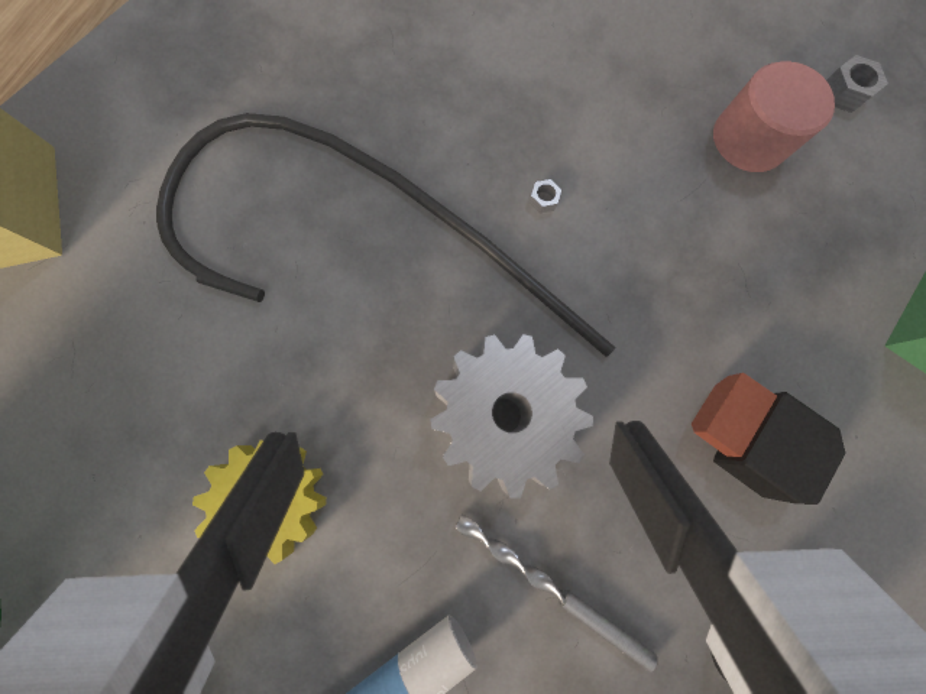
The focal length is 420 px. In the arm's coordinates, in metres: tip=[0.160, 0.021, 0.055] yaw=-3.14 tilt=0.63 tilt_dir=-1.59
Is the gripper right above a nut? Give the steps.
Nut: pixel (544, 188)
Where the gripper would land if lowered straight down: (456, 446)
Error right in the picture ~ 0.034 m
Error up in the picture ~ 0.089 m
Picture right, in the arm's axes = (cos(yaw), sin(yaw)) = (cos(-3.14), sin(-3.14)) = (-1.000, -0.002)
Picture up, in the arm's axes = (-sin(yaw), cos(yaw)) = (0.002, -1.000)
Move = error right * picture right + error up * picture up = 0.034 * (-1.000, -0.002) + 0.089 * (0.002, -1.000) = (-0.034, -0.089) m
Target = tip + move = (0.160, 0.021) + (-0.034, -0.089) = (0.126, -0.068) m
Distance to move = sqrt((-0.034)**2 + (-0.089)**2) = 0.095 m
Lined up (within 0.02 m)? 0.095 >= 0.02, so no
